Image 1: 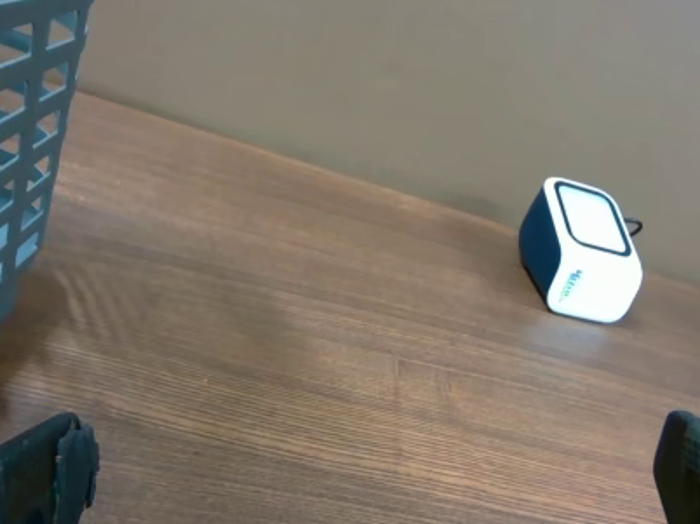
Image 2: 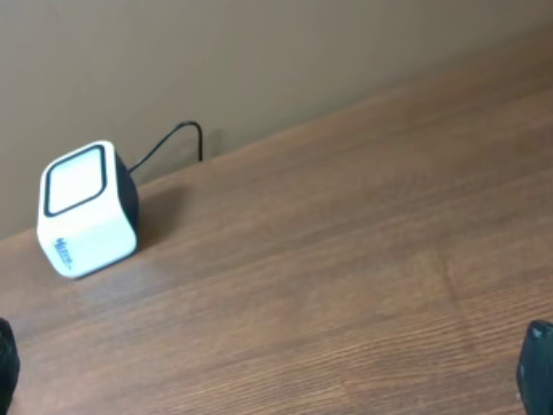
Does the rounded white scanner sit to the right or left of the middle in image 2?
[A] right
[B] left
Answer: [B] left
